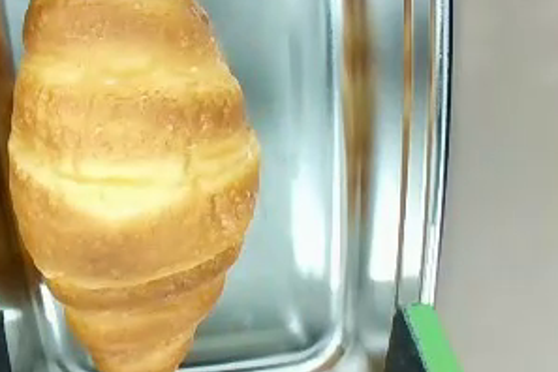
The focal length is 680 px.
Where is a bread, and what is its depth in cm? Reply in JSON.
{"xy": [134, 173], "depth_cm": 16.0}
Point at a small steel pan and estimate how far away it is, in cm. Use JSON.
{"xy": [429, 40], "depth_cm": 15.5}
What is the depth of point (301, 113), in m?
0.211
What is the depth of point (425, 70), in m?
0.161
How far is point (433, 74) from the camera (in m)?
0.157
